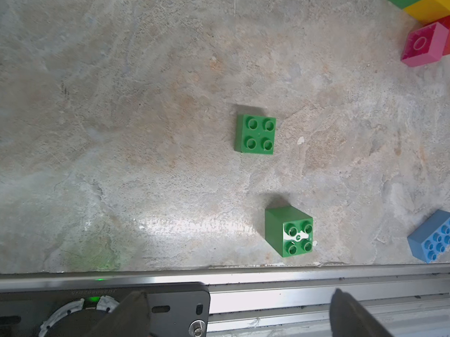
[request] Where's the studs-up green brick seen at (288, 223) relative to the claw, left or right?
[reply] I'd say right.
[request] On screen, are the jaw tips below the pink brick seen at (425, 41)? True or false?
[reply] True.
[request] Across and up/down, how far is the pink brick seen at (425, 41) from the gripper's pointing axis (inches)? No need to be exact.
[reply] Aligning the claw with the pink brick seen at (425, 41) in the tool frame takes 8 inches to the right and 3 inches up.
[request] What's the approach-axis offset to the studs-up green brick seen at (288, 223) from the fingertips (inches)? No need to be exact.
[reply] About 4 inches.
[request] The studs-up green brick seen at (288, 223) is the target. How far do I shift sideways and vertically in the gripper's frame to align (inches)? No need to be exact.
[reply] You'd move 2 inches to the right and 2 inches down.
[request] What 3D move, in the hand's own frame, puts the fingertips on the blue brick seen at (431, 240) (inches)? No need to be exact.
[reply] In the end effector's frame, the offset from the fingertips to the blue brick seen at (431, 240) is 9 inches to the right, 5 inches down and 7 inches forward.
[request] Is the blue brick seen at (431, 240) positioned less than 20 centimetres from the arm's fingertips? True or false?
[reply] false
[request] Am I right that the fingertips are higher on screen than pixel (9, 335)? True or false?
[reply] True.
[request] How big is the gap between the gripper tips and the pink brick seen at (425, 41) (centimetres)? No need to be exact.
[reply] 31 centimetres, roughly.
